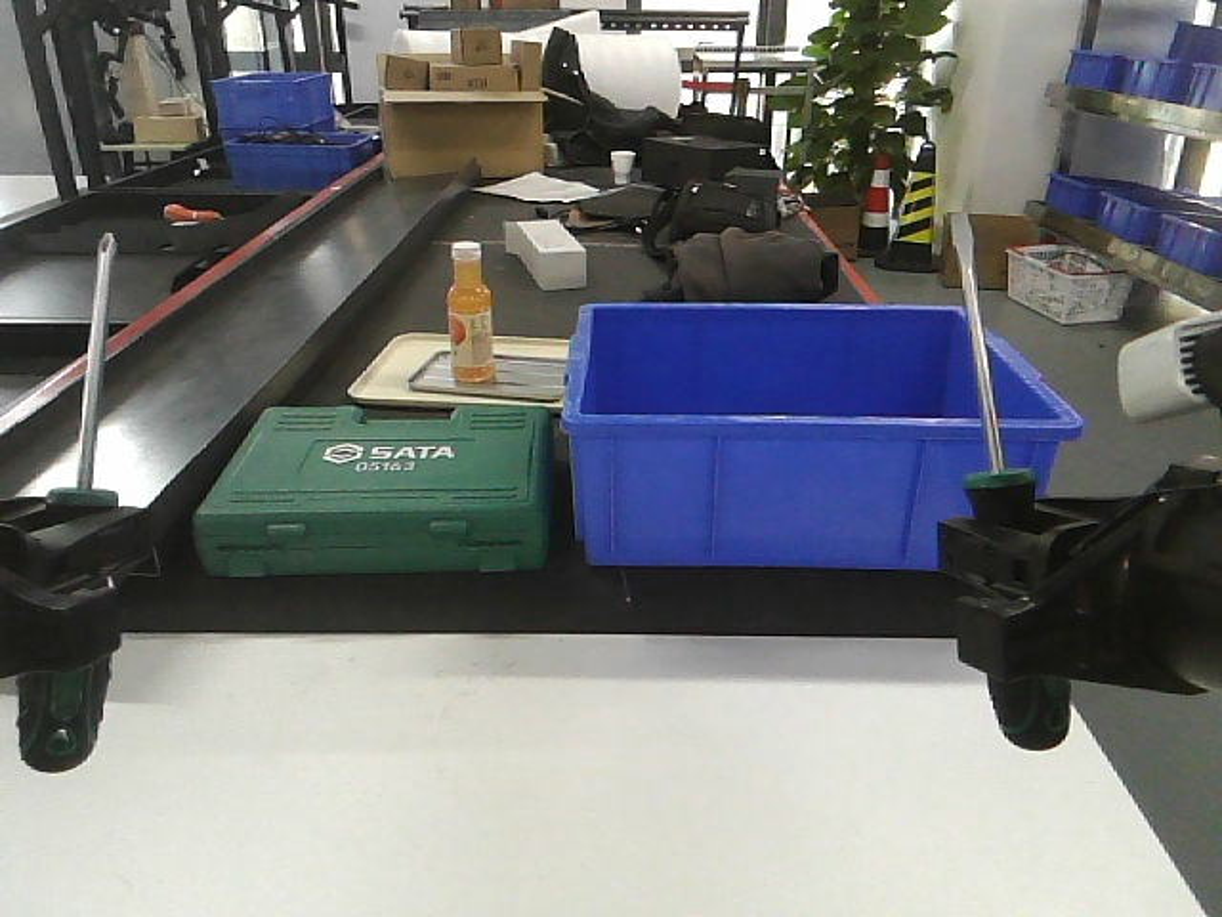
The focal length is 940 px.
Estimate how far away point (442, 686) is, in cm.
86.0
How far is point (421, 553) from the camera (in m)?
0.927
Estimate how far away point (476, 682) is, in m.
0.869
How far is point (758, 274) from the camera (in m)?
1.560
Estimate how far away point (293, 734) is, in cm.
81.0
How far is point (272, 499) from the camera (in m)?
0.945
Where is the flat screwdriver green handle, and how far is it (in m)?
(1028, 713), 0.360 m
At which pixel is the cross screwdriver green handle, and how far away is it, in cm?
(62, 715), 35.7 cm
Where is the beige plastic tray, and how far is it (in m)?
(384, 369), 1.412 m
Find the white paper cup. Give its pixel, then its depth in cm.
(621, 161), 276.8 cm
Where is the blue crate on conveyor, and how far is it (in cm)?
(312, 163), 299.4 cm
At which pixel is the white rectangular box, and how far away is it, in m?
(556, 260), 1.789 m
